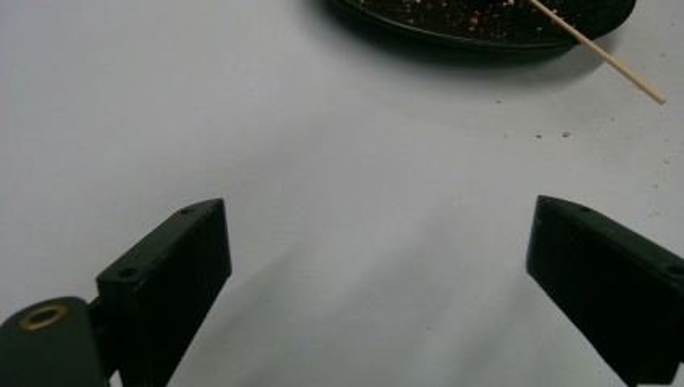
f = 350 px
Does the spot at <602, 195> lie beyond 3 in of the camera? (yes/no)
Yes.
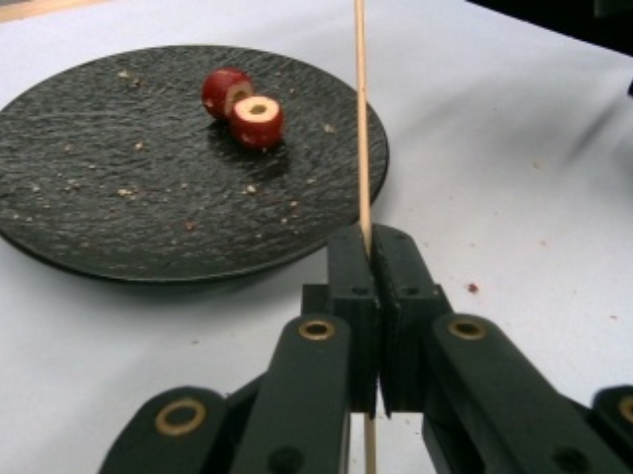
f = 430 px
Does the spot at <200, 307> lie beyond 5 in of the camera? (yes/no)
Yes.
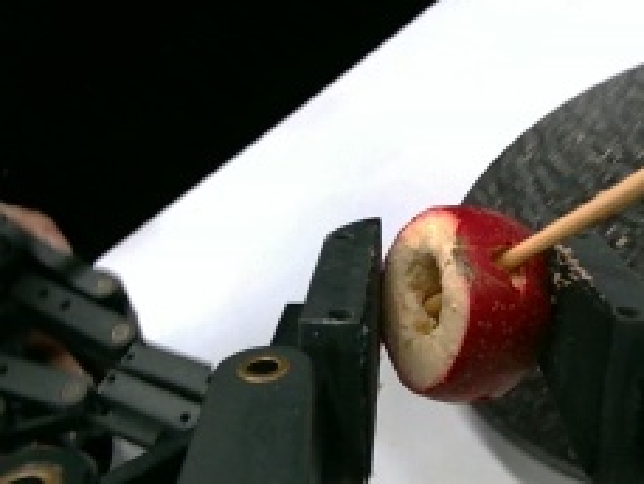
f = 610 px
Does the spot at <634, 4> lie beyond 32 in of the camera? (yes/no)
No.
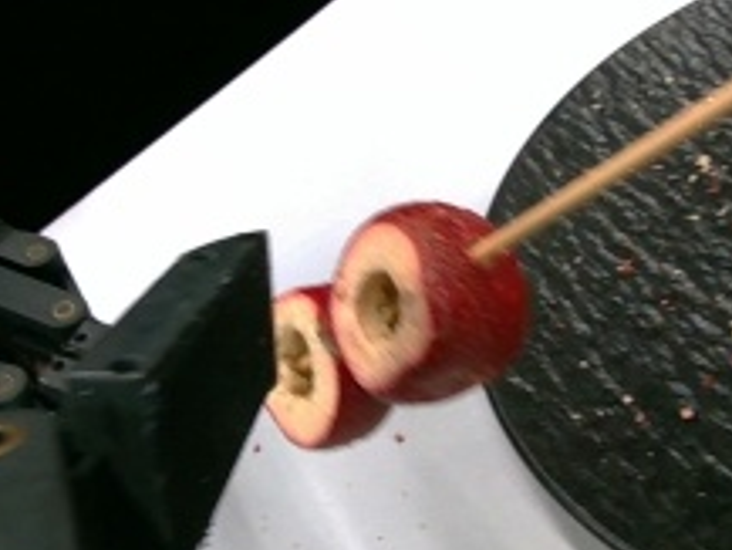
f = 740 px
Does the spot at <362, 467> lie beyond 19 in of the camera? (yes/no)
No.
